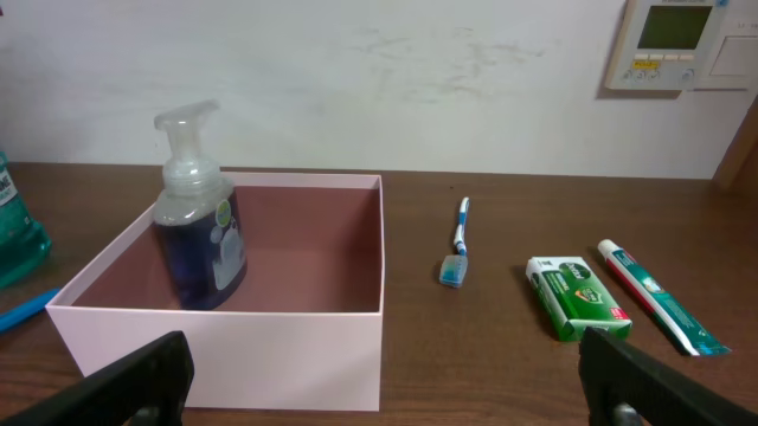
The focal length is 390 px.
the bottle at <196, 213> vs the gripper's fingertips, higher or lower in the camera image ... higher
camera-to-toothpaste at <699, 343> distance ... 308 mm
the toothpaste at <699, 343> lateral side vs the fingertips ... right
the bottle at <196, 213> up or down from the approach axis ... down
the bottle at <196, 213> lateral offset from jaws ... left: 141 mm
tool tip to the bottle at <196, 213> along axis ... 197 mm
